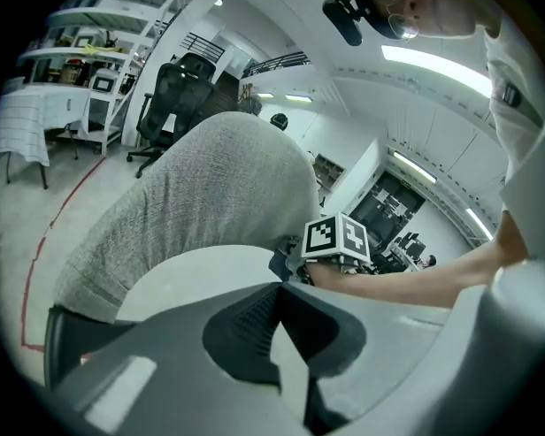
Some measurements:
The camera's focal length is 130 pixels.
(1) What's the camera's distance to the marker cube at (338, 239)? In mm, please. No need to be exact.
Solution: 165
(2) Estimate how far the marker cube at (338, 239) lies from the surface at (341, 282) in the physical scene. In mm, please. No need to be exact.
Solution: 60
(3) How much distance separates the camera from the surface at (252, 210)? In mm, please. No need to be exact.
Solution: 281
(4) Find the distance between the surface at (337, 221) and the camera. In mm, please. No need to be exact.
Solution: 181
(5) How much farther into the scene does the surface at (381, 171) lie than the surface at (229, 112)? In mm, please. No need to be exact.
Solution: 3519
